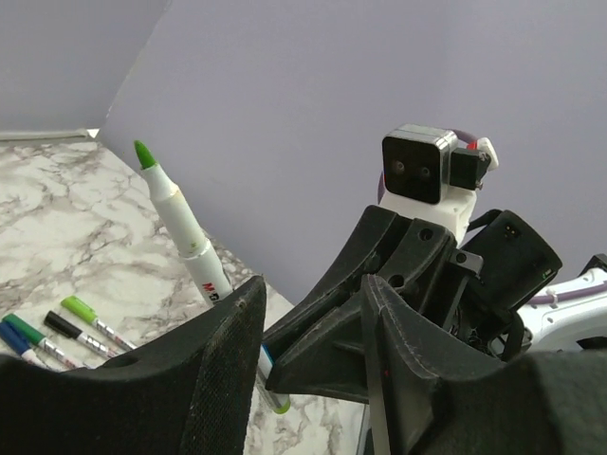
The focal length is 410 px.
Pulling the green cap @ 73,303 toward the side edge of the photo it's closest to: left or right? left
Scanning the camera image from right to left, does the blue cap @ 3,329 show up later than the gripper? yes
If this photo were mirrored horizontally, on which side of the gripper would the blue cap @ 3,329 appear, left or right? right
